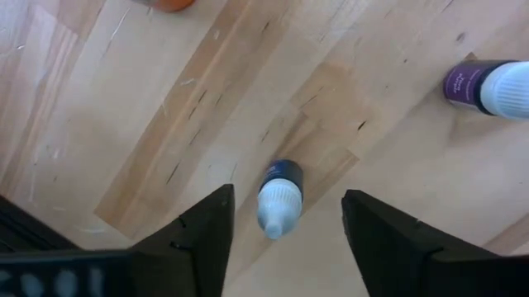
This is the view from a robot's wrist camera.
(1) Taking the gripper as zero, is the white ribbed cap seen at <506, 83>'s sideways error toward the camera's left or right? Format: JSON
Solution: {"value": "right"}
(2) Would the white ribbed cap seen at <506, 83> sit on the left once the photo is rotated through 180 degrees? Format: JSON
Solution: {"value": "yes"}
